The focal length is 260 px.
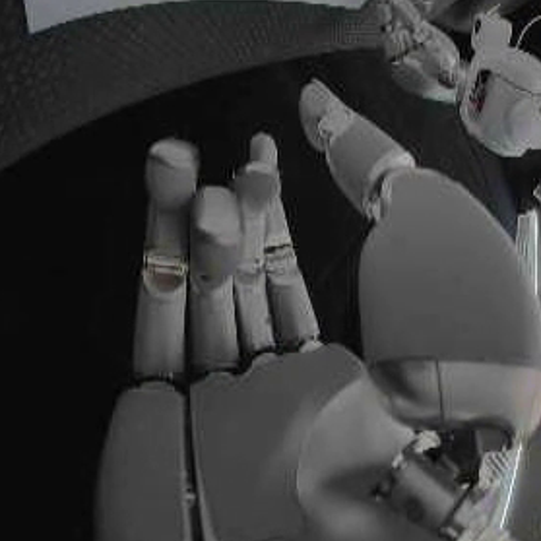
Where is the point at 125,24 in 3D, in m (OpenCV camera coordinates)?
(-0.115, -0.132, 0.140)

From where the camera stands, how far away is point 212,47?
229 mm

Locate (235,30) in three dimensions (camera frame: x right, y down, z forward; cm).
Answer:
(-4.5, -19.4, 22.1)

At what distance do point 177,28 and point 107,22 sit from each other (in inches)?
2.59

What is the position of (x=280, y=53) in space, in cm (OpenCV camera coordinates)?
(0.6, -25.1, 32.4)

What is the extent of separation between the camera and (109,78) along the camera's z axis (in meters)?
0.18

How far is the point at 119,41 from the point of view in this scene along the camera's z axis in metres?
0.15

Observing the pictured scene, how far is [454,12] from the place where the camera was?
936 millimetres

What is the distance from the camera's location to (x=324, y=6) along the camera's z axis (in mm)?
254

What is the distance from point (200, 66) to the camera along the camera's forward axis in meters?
0.25

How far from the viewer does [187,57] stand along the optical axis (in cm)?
22.1

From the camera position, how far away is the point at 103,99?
0.20 meters

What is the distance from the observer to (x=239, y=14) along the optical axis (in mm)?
201
